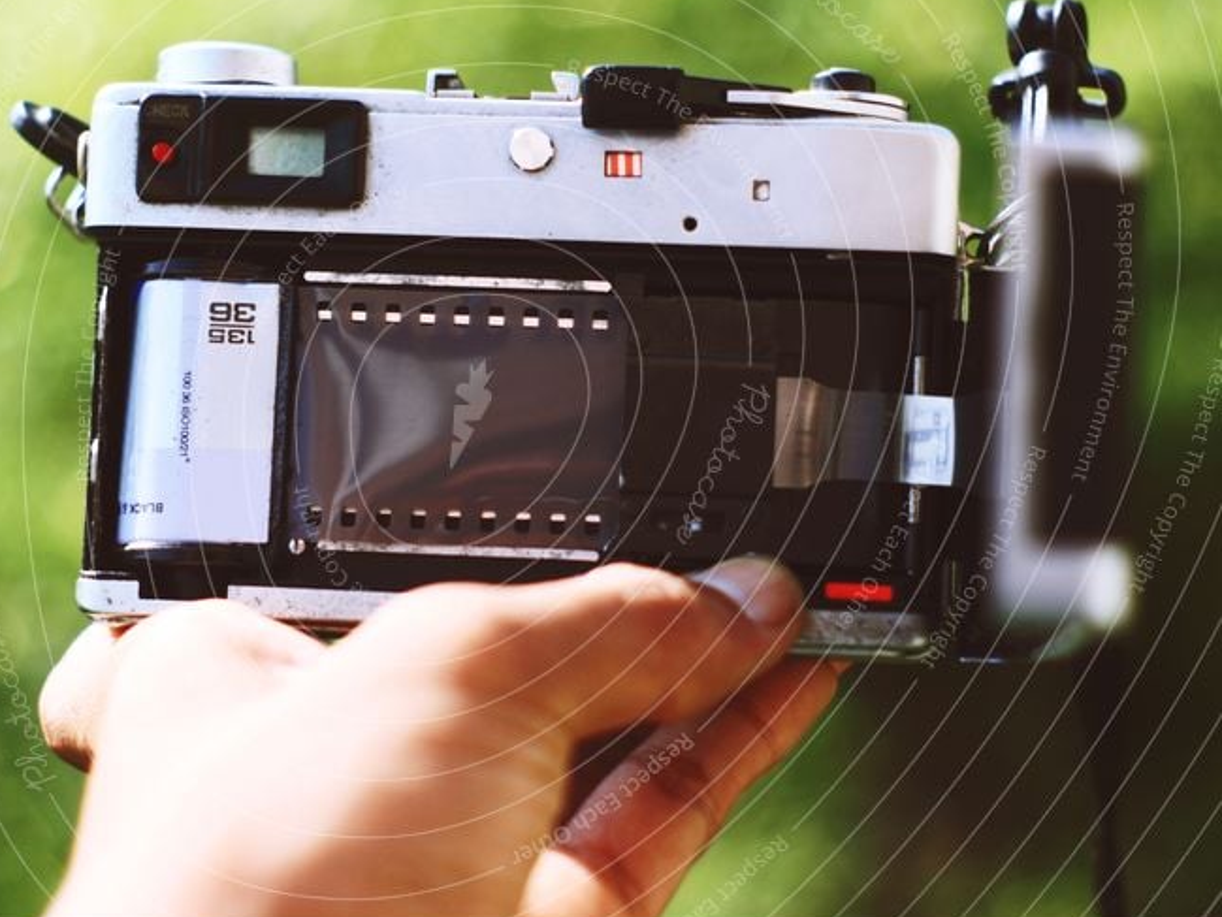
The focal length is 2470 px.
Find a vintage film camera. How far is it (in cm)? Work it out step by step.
Pixel: (609, 339)
Edges: (96, 317), (1128, 362)
Size in the image = √((1128 - 96)² + (362 - 317)²) = 1033 px
Physical size ≈ 15.0 cm
Distance = focal length · physical size / size in the image = 2470 · 15.0 / 1033 = 35.9 cm
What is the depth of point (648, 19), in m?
0.44
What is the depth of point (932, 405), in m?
0.36
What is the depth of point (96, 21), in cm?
44.7
